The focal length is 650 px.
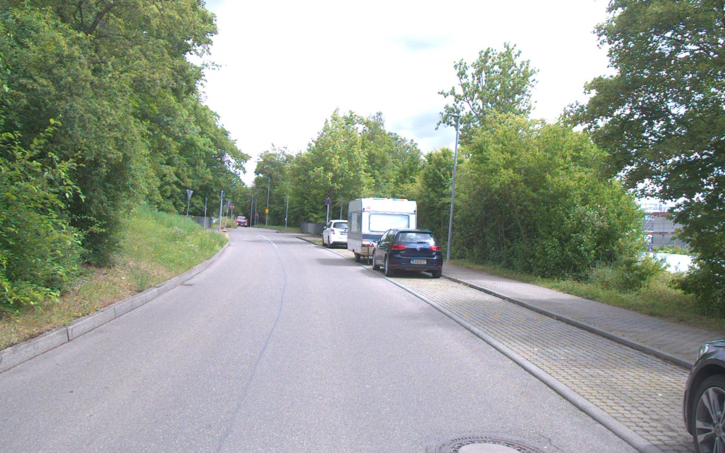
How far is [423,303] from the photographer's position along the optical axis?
13.5 meters

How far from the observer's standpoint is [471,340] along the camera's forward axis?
9.12 m

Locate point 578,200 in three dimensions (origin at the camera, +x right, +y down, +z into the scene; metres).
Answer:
(6.30, -0.73, 19.01)

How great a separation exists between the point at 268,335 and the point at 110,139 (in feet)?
13.9

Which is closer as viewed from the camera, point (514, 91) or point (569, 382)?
point (569, 382)

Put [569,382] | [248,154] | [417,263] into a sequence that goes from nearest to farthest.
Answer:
[569,382]
[417,263]
[248,154]

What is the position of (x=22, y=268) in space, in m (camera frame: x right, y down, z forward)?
(-4.44, 0.53, 8.56)

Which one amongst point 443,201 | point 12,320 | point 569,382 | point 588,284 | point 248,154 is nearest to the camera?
point 569,382

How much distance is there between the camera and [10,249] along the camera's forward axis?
27.8 ft

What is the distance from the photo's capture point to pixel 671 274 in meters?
17.2

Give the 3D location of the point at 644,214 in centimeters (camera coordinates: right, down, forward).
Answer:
(783, -33, 1800)

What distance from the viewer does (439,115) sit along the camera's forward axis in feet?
219

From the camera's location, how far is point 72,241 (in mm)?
9163

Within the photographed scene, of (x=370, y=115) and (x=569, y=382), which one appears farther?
(x=370, y=115)

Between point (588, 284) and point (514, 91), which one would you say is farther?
point (514, 91)

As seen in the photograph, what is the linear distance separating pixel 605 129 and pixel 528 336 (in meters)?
6.02

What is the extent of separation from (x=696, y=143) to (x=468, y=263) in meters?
16.1

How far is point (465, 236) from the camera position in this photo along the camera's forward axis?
28796 mm

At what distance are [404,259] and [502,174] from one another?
4.18 meters

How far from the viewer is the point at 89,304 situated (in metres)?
10.1

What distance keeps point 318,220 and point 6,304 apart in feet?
200

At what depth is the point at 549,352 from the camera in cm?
830

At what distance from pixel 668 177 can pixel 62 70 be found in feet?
35.4
